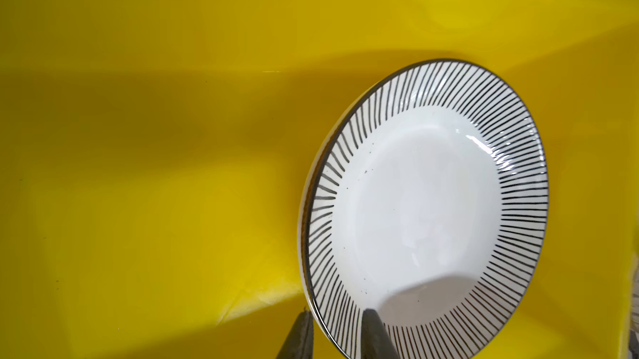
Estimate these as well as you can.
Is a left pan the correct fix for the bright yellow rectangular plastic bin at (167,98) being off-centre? Yes
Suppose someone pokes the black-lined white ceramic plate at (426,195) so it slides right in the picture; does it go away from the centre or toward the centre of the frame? Away from the centre
